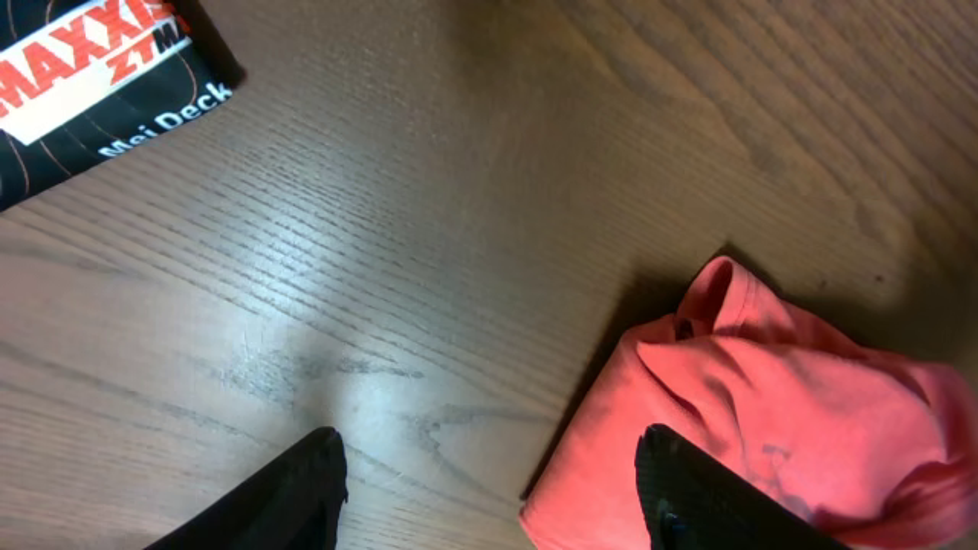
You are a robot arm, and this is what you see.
**Question:** Moving forward 7 inches along where it's aimed, does the hand stay short of the red cloth @ (836,420)? Write 1 for yes and 0 for no.
**Answer:** 0

**Question:** left/right distance from the fingertips to the red cloth @ (836,420)
(in inches)
**Answer:** 7.3 inches to the right

